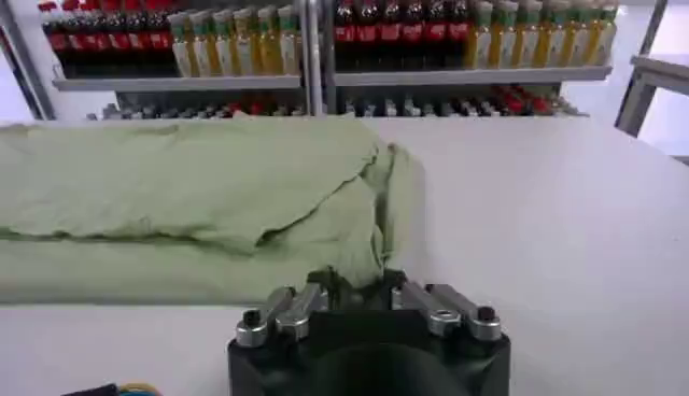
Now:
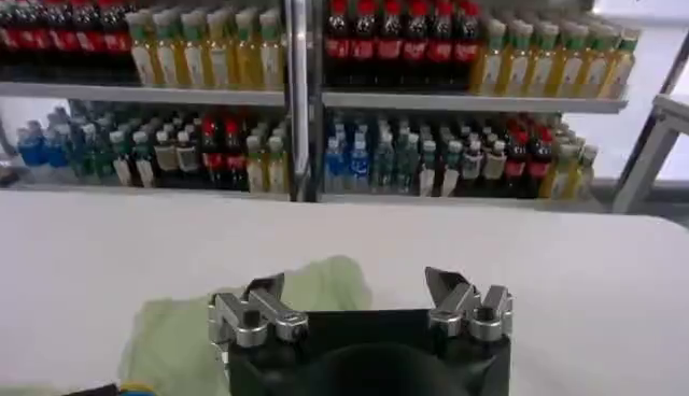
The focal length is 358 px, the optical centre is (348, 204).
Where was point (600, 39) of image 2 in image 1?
[581, 11]
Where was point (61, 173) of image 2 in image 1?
hidden
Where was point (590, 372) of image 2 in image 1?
[491, 179]
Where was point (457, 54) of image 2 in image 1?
[450, 32]
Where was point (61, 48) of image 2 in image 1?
[117, 48]
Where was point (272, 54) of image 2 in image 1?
[289, 43]
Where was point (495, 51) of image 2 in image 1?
[485, 28]
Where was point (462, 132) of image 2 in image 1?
[462, 107]
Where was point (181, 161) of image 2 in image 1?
hidden
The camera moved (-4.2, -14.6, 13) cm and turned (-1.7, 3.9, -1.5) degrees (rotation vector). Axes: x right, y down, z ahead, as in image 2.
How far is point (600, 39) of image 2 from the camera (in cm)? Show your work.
Match in image 1: (581, 11)
Lens distortion: small
Corrected for the turn = (581, 11) rotated by (1.7, -3.9, 1.5) degrees = (556, 11)
Parallax in x = 556 − 600 = -44 px
Pixels from centre = 556 − 348 = 208 px
Depth = (focal length × move right − pixels from centre × move ahead) / parallax = (358 × (-4.2) − 208 × 13) / (-44) = (-1503.6 − 2704) / (-44) = -4207.6 / (-44) = 95.6 cm
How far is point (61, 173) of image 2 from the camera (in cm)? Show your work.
Match in image 1: hidden, so can't triangulate
Estimated depth ≈ 116.4 cm
